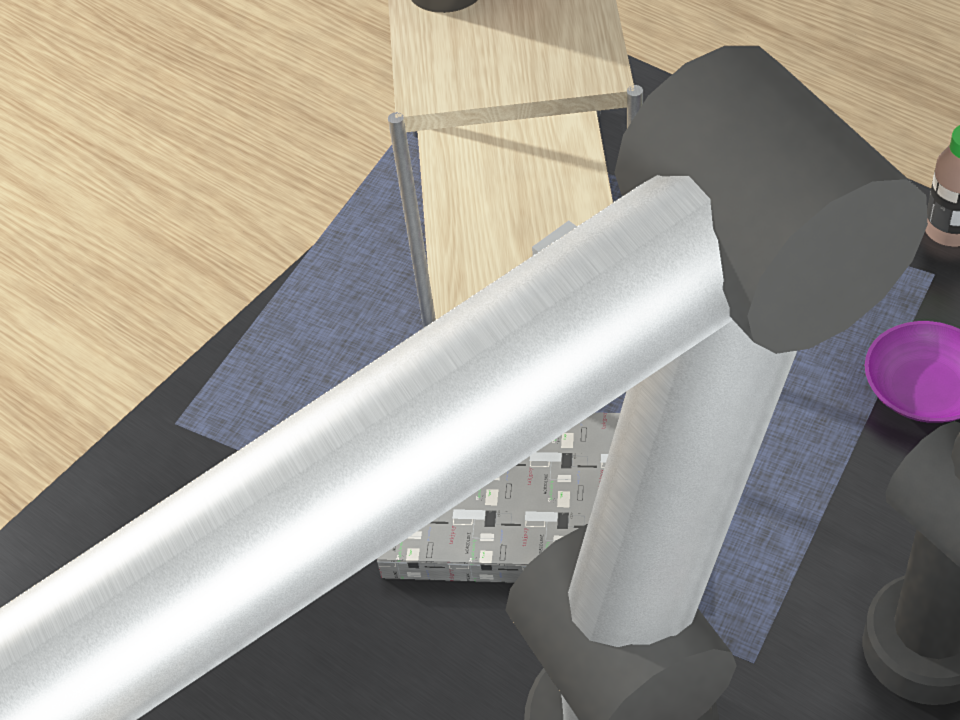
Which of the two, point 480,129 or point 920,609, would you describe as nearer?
point 920,609

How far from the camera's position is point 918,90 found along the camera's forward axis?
2.823m

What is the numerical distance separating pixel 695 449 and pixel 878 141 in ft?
6.830

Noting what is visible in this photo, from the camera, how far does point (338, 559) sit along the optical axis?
694mm

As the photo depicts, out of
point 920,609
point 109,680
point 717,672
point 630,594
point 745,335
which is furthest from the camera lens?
point 920,609

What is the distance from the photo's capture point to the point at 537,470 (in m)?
1.195

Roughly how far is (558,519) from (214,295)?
1.583 meters

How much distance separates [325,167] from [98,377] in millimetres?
569

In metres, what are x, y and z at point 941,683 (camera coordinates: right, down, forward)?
(0.307, 0.215, 1.053)

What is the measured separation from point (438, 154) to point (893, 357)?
44.6 cm

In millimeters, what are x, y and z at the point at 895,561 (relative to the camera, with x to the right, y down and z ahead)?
(302, 146, 1150)

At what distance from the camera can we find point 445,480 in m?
0.695

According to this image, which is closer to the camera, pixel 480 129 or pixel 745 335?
pixel 745 335

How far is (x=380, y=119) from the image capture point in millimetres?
2889

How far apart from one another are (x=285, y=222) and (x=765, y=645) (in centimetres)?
177.0

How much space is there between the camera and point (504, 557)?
115.0 cm

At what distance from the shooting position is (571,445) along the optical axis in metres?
1.207

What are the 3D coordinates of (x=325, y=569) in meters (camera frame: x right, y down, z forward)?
(-0.068, 0.092, 0.694)

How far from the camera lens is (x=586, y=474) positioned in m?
1.189

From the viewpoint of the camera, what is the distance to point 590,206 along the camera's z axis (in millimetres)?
1377

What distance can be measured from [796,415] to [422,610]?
33.2 centimetres

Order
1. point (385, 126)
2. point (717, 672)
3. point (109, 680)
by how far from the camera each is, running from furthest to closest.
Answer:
point (385, 126) → point (717, 672) → point (109, 680)

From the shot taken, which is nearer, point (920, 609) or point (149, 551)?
point (149, 551)
